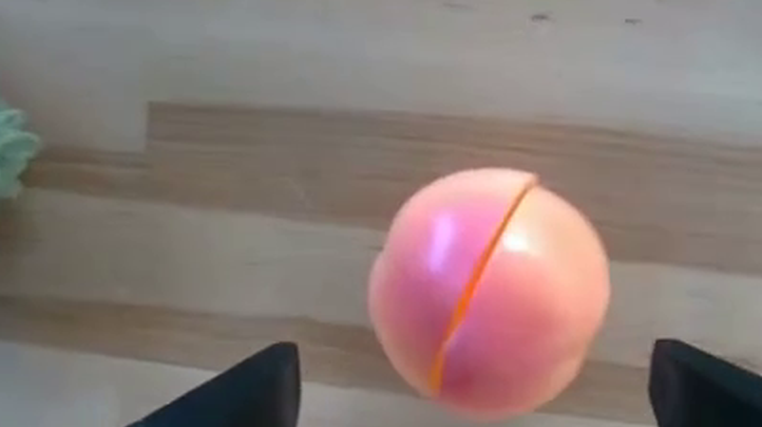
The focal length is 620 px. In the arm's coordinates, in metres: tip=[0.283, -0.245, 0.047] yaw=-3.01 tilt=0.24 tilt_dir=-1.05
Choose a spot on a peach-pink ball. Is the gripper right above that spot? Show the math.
Peach-pink ball: pixel (491, 272)
Going straight down, the gripper lands at: (481, 345)
Offset right in the picture ≈ 0.001 m
Offset up in the picture ≈ 0.015 m
Picture right, in the arm's axes = (cos(yaw), sin(yaw)) = (cos(-3.01), sin(-3.01)) = (-0.991, -0.131)
Picture up, in the arm's axes = (-sin(yaw), cos(yaw)) = (0.131, -0.991)
Move = offset right * picture right + offset up * picture up = 0.001 * (-0.991, -0.131) + 0.015 * (0.131, -0.991) = (0.001, -0.015) m
New position = tip + move = (0.283, -0.245) + (0.001, -0.015) = (0.284, -0.260) m
Length of the move = sqrt(0.001^2 + (-0.015)^2) = 0.015 m
Lined up (within 0.02 m)? 0.015 < 0.02, so yes
